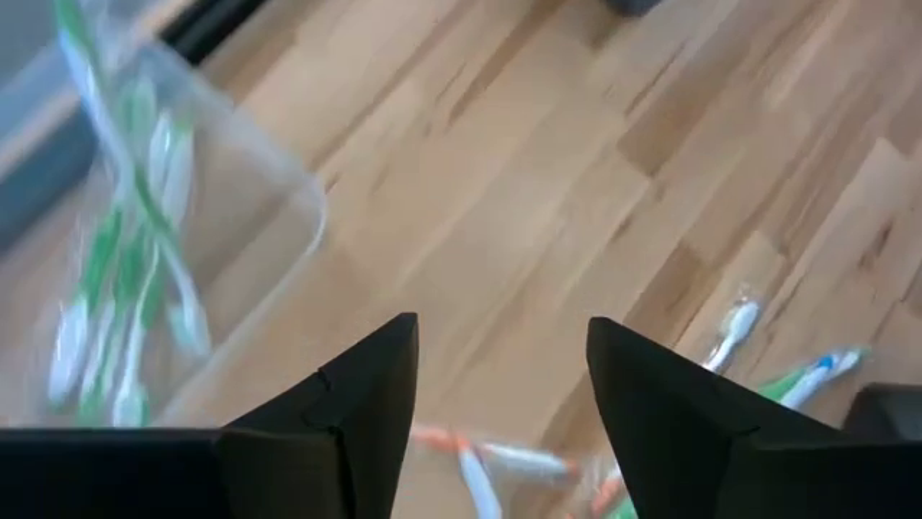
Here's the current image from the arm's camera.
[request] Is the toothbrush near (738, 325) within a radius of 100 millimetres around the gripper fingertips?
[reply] no
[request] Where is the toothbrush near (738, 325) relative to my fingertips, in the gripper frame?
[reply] 193 millimetres to the right / 105 millimetres down / 213 millimetres forward
